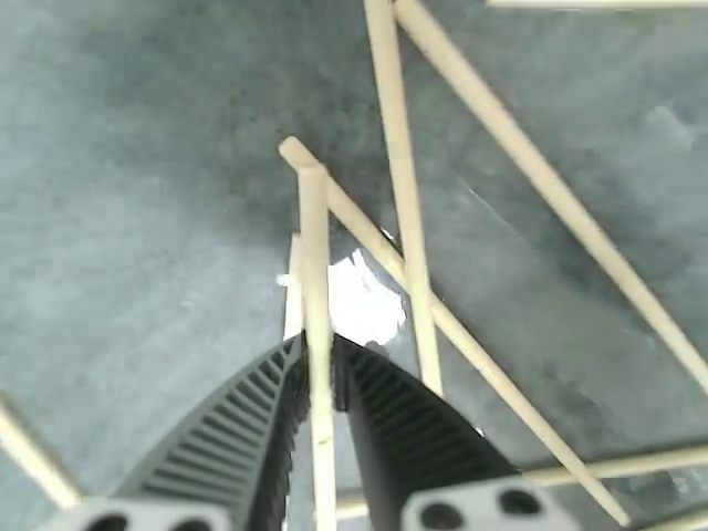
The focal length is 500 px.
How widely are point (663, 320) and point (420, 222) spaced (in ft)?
0.28

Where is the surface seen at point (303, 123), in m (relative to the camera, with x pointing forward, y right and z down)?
(0.117, -0.011, -0.033)

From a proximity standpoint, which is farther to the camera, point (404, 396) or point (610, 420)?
point (610, 420)

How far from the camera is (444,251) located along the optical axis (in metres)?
0.14

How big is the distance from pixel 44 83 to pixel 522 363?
0.493 ft

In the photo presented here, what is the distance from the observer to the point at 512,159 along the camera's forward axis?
125mm

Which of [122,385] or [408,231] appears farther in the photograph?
[122,385]

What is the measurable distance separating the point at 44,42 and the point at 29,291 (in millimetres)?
66

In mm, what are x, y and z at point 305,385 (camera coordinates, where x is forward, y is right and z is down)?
(122, -11, 29)

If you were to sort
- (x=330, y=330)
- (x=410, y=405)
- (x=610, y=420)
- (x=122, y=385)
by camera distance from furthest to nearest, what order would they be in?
(x=610, y=420) > (x=122, y=385) > (x=330, y=330) > (x=410, y=405)

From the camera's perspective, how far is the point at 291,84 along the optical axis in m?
0.11

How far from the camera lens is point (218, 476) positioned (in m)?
0.08

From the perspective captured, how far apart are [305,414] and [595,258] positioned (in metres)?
0.09

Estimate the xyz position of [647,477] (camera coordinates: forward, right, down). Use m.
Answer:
(0.196, 0.116, 0.083)

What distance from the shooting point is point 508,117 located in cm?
11.9

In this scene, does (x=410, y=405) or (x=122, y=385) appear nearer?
(x=410, y=405)

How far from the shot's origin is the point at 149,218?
0.415ft

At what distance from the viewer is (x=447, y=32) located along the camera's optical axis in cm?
10.9

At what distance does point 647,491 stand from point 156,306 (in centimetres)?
20.0

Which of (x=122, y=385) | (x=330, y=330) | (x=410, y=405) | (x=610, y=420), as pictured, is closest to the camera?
(x=410, y=405)

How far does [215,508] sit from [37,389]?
110 millimetres

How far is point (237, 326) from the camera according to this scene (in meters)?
0.15

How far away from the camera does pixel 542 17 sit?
4.27 inches
